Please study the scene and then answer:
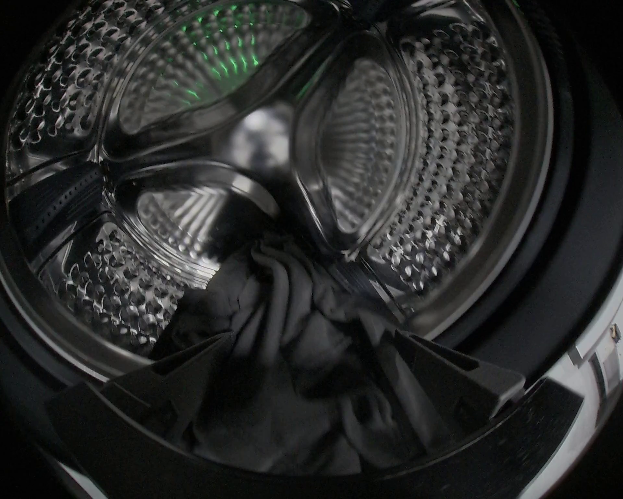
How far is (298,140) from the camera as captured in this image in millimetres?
186

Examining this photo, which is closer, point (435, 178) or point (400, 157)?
point (435, 178)

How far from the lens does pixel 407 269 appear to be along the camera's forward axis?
250 millimetres

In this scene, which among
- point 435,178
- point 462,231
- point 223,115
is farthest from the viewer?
point 435,178

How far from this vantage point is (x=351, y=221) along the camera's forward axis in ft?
1.011

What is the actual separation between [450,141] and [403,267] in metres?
0.210

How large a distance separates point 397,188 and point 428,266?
6.30 inches

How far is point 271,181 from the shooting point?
0.697 feet

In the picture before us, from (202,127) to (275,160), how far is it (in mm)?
100

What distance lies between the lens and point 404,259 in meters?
0.259

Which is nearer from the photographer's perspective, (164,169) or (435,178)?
(164,169)

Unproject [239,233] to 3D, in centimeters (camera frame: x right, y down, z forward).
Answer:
(-10.9, -2.4, 24.5)

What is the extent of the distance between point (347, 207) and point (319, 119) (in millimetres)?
151

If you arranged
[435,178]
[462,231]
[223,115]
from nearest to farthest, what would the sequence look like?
[223,115], [462,231], [435,178]

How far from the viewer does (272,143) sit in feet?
0.601

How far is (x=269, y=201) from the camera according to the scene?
229mm

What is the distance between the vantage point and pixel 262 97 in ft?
0.483

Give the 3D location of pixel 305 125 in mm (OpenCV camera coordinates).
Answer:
(-6, -151, 179)

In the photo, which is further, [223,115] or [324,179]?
[324,179]

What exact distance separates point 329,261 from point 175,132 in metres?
0.312

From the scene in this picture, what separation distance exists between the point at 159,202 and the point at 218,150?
4.81 inches

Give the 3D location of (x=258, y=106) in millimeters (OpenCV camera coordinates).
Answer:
(-60, -164, 152)

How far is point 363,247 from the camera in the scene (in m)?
0.339
